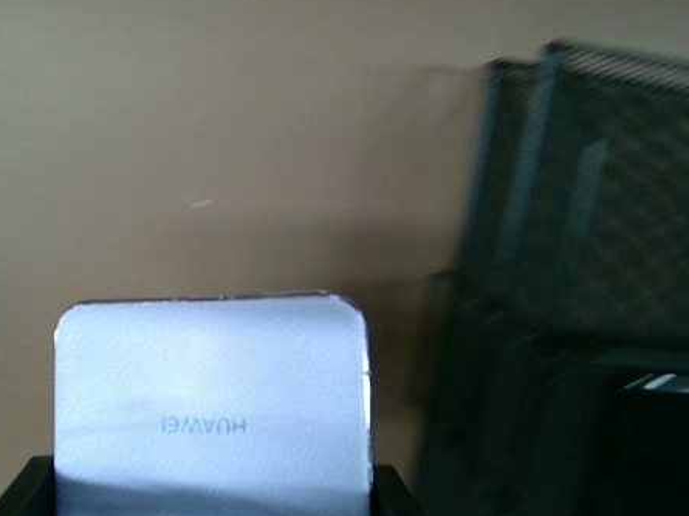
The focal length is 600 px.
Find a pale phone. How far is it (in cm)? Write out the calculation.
Position in the image: (215, 454)
Opposite edges: (54, 466), (370, 463)
Span in the image = √((370 - 54)² + (466 - 463)²) = 316 px
Actual span ≈ 7.4 cm
Depth = focal length · actual span / span in the image = 600 · 7.4 / 316 = 14.1 cm
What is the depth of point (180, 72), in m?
0.354
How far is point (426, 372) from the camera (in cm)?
40.1
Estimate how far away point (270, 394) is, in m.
0.138
